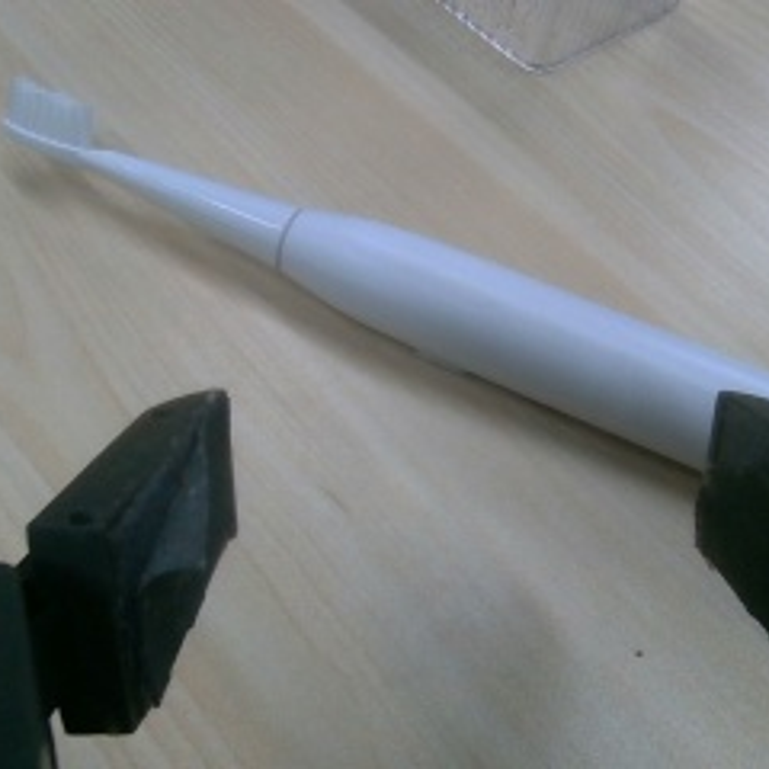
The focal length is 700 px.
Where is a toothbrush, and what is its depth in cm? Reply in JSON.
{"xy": [488, 322], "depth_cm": 15.0}
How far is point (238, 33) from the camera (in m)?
0.22
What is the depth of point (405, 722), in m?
0.13
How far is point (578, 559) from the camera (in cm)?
14.7
